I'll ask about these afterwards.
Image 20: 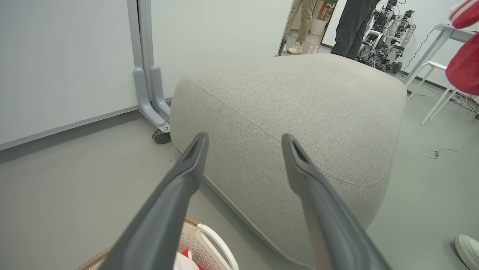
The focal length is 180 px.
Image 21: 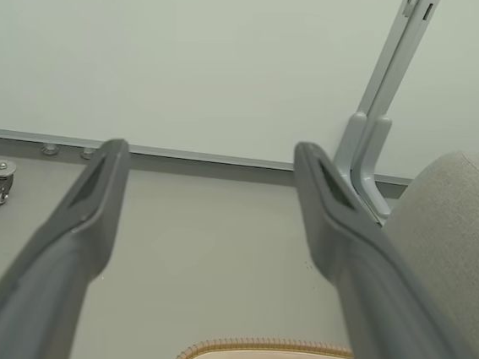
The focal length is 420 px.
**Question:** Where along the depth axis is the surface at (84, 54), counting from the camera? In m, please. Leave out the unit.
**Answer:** 0.770

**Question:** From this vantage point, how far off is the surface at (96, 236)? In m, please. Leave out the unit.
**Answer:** 0.082

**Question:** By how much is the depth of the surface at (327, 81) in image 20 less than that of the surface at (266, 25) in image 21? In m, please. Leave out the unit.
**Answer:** 0.254

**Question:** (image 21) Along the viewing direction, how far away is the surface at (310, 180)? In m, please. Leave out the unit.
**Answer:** 0.097

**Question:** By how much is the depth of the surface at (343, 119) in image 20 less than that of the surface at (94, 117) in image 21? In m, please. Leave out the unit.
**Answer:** 0.459

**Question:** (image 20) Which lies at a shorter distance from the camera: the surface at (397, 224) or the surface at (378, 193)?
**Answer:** surface at (378, 193)

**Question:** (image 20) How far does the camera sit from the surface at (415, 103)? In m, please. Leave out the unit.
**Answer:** 1.821

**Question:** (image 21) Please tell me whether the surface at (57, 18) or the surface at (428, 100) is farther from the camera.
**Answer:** surface at (428, 100)

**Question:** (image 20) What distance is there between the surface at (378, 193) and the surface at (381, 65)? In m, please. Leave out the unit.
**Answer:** 3.232

